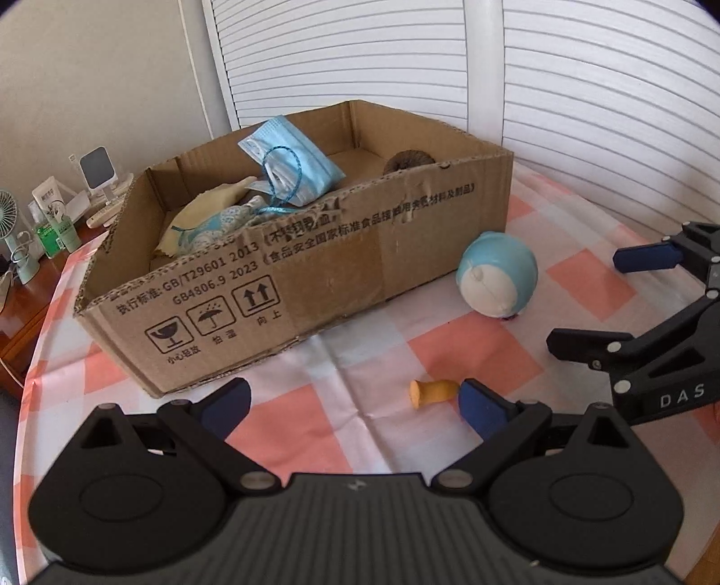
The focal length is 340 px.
Depth reading at the phone stand at (96,168) (m)?
0.479 m

Depth reading at the blue-and-white soft toy at (497,281) (m)?
0.159 m

Depth reading at the cardboard box at (315,270) (m)?
0.162 m

Depth reading at the blue face mask at (291,167) (m)?
0.262 m

Depth reading at the spot at pixel (292,502) (m)?
0.053 m

Depth reading at the spot at pixel (244,330) (m)?
0.165 m

